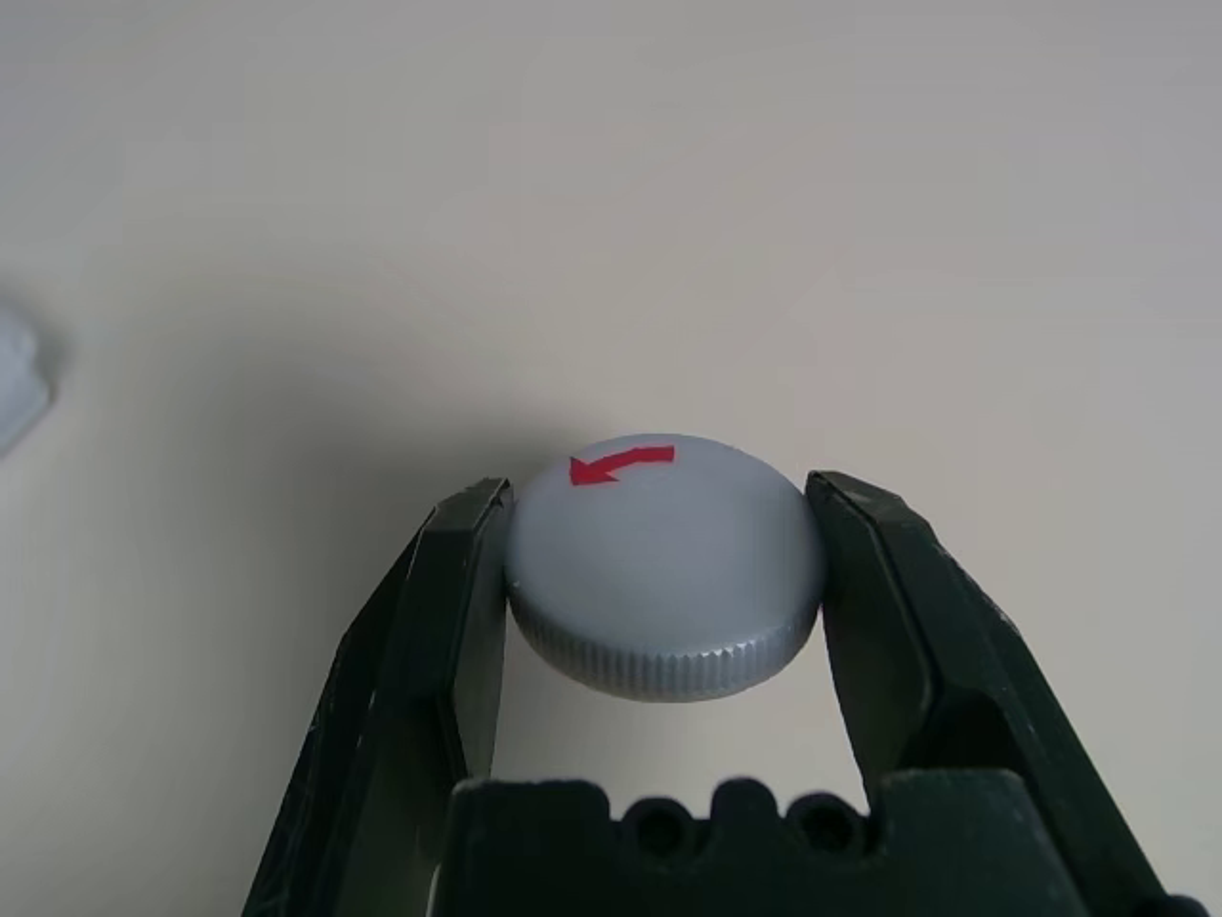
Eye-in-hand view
> Would you mind estimating how wide the grey cap is? Reply in plain English.
Close to 4.6 centimeters.
> Guess how far the grey cap is from the lens. Reply in plain English.
10.8 centimeters or so.
